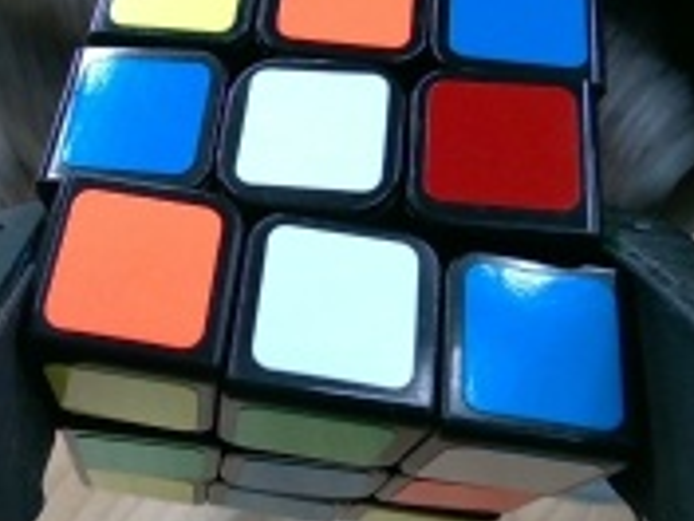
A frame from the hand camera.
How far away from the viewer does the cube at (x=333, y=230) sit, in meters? 0.091
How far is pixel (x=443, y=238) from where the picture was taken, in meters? 0.096
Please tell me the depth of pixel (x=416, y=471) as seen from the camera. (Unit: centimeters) 9.6
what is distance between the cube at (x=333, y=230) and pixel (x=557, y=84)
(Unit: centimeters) 3.2
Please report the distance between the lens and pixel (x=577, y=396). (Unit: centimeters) 8.9
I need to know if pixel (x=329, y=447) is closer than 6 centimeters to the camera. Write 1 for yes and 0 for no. 0
